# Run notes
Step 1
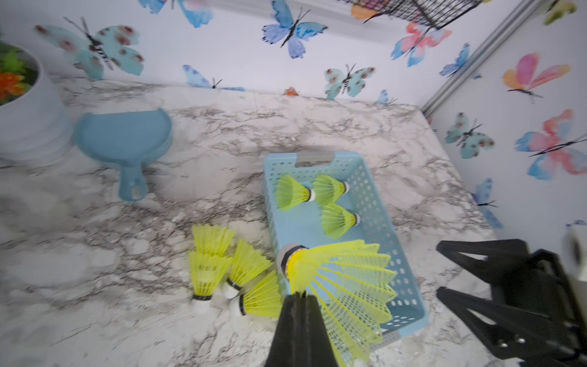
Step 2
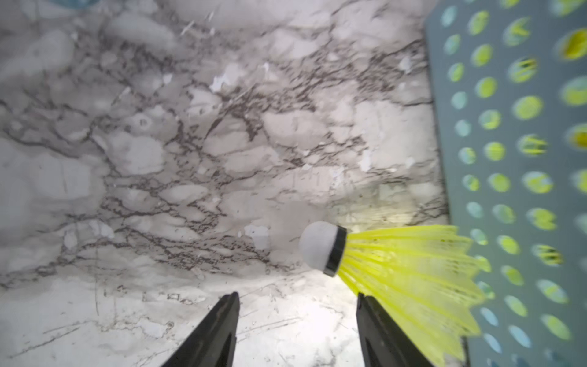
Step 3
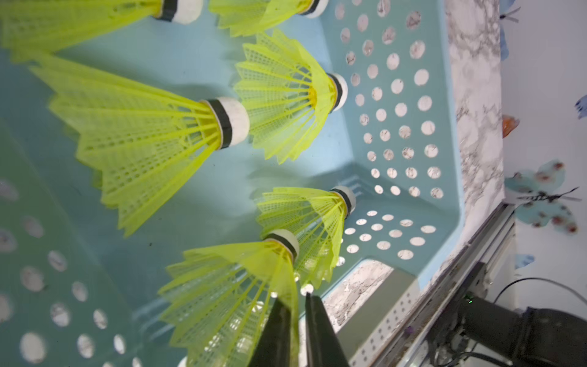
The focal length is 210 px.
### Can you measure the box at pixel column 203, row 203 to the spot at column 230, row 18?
4.2 inches

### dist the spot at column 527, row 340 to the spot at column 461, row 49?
14.5 inches

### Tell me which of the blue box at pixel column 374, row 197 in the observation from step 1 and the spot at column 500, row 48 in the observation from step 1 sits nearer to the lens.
the blue box at pixel column 374, row 197 in the observation from step 1

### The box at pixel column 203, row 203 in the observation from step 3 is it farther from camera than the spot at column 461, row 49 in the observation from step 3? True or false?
false

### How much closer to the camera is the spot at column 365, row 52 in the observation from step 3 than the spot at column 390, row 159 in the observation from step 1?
16.5 inches

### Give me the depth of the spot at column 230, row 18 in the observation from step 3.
4.9 inches

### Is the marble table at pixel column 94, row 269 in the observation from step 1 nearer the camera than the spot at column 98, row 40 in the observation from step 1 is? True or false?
true

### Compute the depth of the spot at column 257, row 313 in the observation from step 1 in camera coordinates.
11.8 inches

